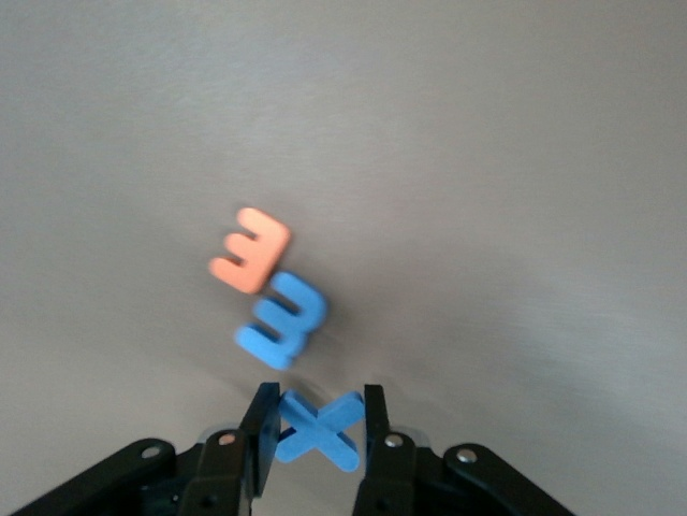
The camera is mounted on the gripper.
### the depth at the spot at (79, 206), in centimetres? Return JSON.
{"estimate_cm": 17}

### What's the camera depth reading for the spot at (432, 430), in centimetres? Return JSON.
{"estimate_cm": 18}

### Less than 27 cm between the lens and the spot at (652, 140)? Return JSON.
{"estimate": true}

